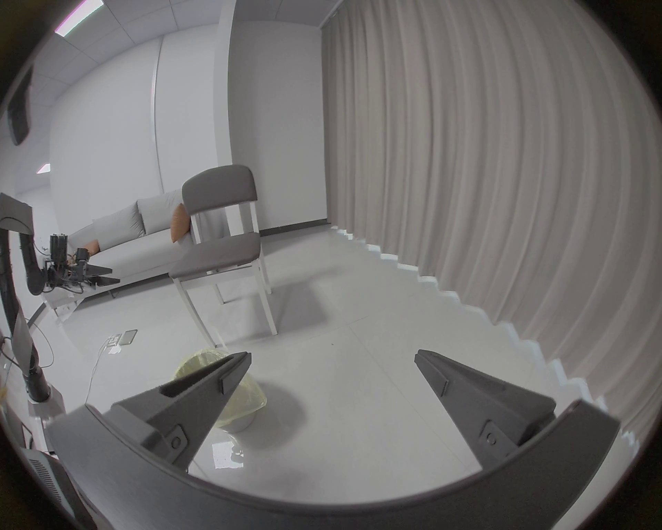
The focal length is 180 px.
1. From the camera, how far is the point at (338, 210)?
2.19m
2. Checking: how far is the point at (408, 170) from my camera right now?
1.11m
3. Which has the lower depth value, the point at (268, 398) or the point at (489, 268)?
the point at (268, 398)
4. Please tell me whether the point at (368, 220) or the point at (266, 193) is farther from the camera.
the point at (266, 193)
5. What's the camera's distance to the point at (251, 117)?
1.61m
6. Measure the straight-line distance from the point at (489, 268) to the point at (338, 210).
1.76m
